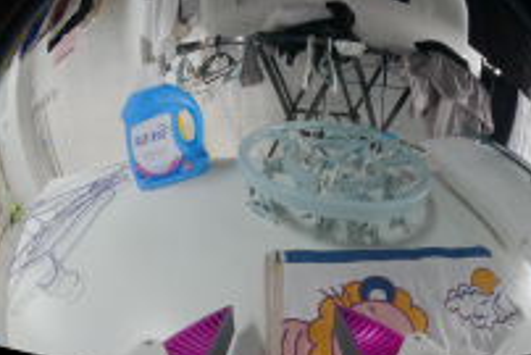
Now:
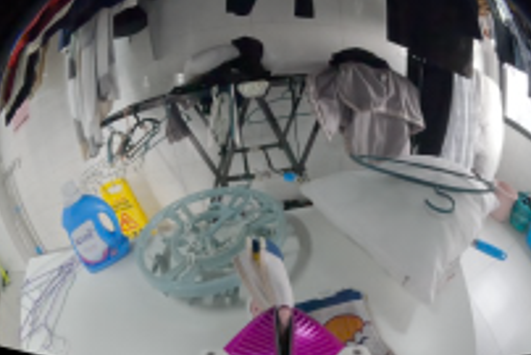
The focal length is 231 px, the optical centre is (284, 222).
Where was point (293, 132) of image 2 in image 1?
[364, 107]
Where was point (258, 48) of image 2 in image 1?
[351, 16]
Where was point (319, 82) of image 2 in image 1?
[413, 61]
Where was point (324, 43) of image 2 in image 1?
[406, 31]
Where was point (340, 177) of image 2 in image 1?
[463, 141]
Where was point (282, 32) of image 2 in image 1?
[367, 10]
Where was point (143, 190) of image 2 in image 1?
hidden
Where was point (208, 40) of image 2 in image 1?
out of view
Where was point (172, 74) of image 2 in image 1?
[251, 23]
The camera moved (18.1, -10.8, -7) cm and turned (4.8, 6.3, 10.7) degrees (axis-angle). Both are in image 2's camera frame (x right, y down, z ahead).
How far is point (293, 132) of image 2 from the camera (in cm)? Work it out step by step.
Same point in image 1: (364, 107)
Lens distortion: too large to triangulate
Depth ≈ 143.5 cm
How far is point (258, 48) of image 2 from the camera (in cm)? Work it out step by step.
Same point in image 1: (351, 16)
Lens distortion: too large to triangulate
Depth ≈ 88.2 cm
